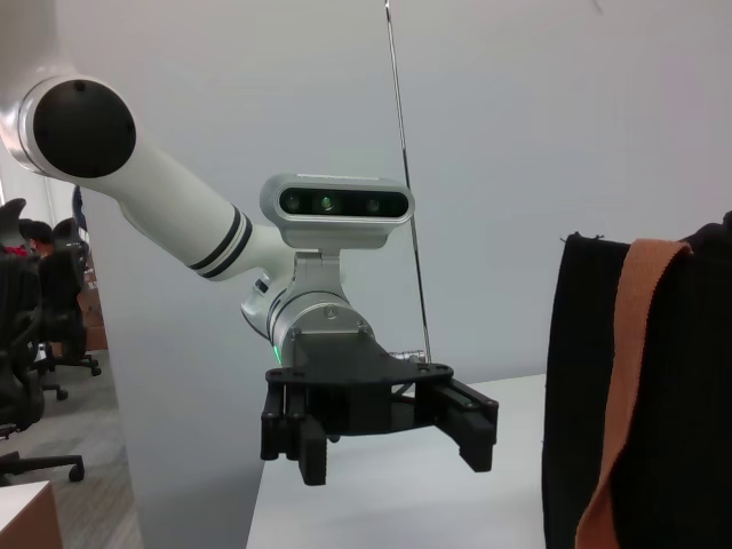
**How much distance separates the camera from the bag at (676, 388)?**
28.0 cm.

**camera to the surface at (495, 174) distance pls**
81.4 cm.

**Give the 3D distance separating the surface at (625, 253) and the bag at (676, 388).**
6.1 cm.

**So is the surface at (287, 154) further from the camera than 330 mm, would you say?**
Yes.

